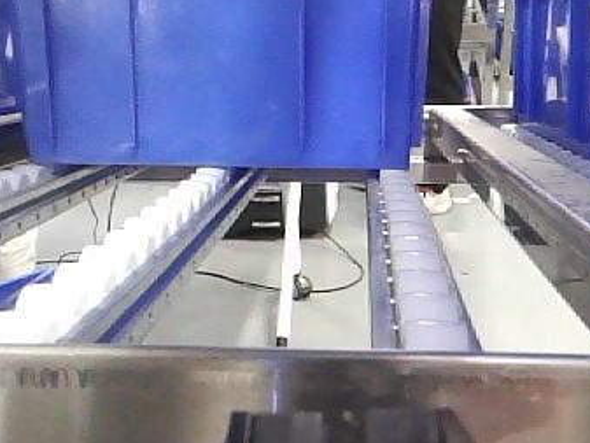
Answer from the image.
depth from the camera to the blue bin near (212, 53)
about 68.5 cm
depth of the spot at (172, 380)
about 21.9 cm
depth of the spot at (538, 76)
about 97.5 cm
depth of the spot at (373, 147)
about 70.7 cm
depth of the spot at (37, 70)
about 69.3 cm
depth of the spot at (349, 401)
about 21.5 cm
